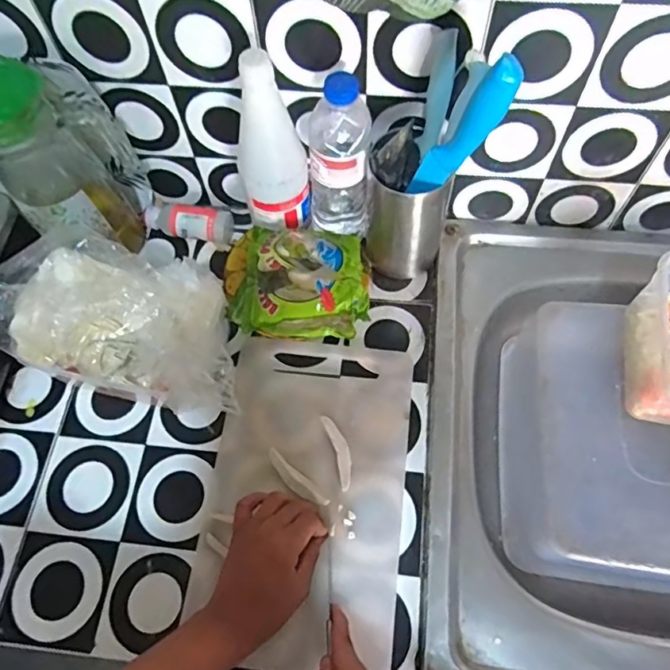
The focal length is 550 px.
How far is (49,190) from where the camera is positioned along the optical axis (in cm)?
60.7

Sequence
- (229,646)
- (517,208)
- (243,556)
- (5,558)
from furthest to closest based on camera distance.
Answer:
(517,208) > (5,558) > (243,556) > (229,646)

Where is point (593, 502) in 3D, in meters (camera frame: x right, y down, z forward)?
(0.242, 0.158, 0.515)

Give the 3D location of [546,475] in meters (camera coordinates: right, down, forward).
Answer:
(0.202, 0.134, 0.525)

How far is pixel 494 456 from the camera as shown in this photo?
0.652 m

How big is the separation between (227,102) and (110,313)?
248 millimetres

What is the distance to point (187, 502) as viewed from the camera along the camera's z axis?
0.567 metres

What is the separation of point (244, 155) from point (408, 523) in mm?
405

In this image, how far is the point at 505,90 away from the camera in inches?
15.90

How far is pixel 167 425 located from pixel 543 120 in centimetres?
50.5

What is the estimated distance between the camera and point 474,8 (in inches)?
17.57

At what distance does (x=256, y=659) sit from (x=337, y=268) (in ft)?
1.239

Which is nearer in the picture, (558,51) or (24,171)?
(558,51)

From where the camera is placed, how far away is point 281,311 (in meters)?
0.591

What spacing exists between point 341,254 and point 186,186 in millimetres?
247

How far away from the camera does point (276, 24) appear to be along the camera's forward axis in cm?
48.8

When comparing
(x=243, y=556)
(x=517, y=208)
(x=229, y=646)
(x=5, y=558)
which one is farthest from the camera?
(x=517, y=208)

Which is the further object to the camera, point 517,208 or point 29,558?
point 517,208

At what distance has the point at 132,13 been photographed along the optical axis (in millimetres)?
497

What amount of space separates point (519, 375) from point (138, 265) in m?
0.425

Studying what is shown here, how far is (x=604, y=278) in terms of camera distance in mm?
658

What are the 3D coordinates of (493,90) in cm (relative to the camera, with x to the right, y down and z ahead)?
(11.7, -18.1, 40.7)

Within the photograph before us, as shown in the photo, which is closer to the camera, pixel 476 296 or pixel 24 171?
pixel 24 171
